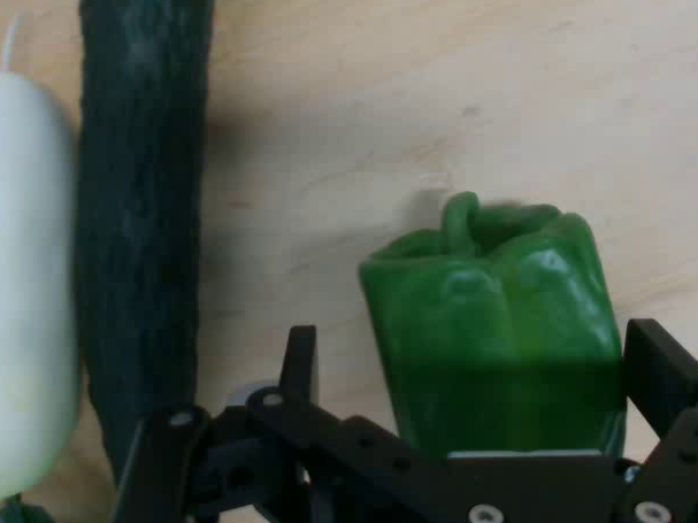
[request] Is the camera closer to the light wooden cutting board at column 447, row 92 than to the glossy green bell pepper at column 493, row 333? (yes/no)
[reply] No
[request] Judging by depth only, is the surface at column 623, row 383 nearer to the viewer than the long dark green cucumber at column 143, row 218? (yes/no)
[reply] Yes
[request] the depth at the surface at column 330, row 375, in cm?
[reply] Roughly 23.6cm
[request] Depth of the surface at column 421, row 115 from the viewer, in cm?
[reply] Roughly 22.5cm
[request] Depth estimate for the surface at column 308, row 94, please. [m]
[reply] Roughly 0.230m
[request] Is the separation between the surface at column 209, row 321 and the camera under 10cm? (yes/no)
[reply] No
